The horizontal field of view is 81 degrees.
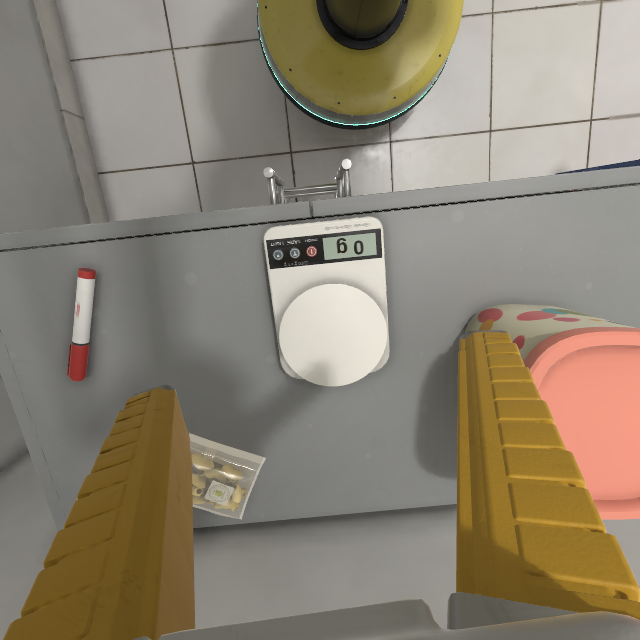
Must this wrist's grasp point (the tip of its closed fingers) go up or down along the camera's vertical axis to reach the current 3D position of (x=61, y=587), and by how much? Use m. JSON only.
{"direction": "down", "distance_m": 0.018}

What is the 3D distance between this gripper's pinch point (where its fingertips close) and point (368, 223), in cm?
26.9

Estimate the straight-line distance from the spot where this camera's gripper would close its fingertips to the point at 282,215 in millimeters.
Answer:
292

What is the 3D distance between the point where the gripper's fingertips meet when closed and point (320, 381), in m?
0.270

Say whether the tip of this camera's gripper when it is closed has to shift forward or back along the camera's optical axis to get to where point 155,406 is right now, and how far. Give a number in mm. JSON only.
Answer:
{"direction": "back", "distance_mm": 25}

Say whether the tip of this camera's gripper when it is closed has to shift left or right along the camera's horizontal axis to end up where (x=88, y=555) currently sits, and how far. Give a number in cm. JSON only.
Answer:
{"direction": "left", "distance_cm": 4.5}

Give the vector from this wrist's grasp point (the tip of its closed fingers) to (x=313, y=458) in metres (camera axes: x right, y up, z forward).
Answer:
(-0.009, -0.154, 0.333)

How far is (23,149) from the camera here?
0.865m

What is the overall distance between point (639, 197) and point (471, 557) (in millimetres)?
510

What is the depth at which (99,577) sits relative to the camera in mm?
68

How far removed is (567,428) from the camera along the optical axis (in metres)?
0.313

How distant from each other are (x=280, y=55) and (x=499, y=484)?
99.1 cm

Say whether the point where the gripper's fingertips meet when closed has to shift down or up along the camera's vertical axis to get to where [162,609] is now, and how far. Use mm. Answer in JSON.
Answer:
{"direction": "down", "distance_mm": 21}

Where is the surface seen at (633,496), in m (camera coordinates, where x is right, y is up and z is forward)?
(0.277, -0.156, 0.332)

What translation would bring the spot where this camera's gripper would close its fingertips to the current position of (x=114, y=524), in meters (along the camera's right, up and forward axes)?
(-0.044, -0.015, -0.084)

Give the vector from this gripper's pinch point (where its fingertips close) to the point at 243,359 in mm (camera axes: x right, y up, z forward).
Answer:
(-93, -19, 294)

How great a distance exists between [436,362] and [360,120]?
27.80 inches

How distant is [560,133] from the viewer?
3.704 ft

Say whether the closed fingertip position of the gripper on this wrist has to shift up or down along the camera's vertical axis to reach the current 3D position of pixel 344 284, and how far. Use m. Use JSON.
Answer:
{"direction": "up", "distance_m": 0.068}

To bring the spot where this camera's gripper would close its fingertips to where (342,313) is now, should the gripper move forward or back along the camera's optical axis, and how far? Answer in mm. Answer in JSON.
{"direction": "forward", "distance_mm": 245}
